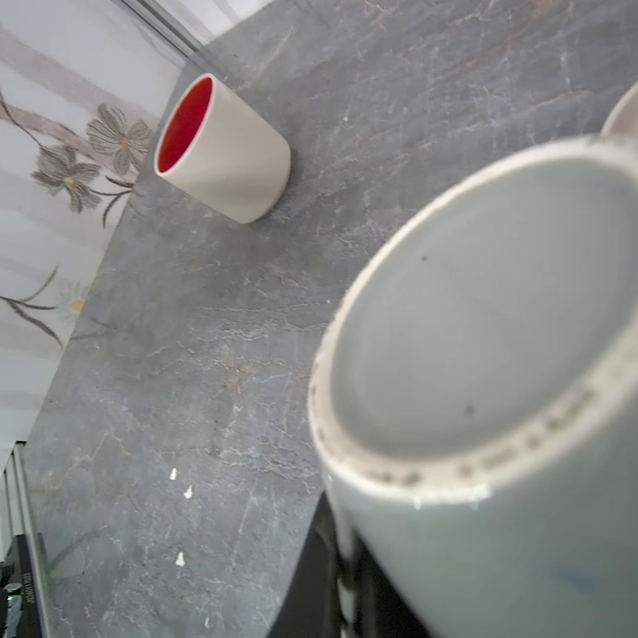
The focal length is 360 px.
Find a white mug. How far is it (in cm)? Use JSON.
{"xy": [223, 156], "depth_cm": 26.9}
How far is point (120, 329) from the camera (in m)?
0.472
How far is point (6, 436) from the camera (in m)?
0.608
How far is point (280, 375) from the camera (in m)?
0.249
